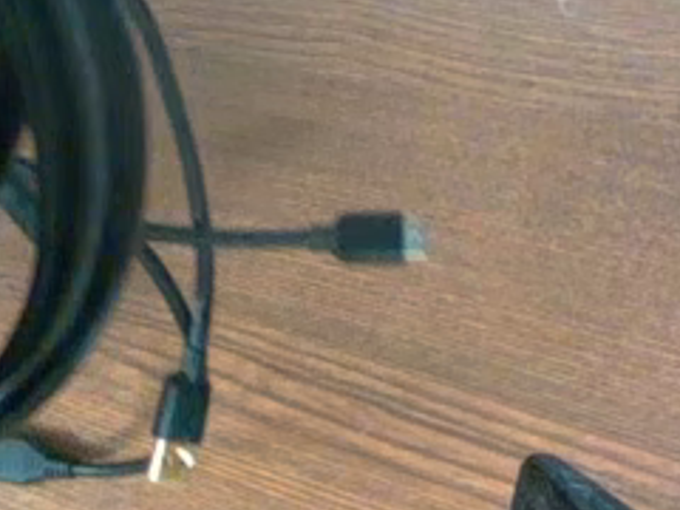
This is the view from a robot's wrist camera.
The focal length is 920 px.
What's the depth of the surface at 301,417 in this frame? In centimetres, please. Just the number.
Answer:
38.1
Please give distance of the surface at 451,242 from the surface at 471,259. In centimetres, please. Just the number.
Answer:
1.1
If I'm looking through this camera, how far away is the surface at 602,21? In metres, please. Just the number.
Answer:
0.430
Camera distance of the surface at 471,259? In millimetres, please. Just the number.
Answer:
396
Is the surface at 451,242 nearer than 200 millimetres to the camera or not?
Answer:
no
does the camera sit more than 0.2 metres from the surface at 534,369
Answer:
yes
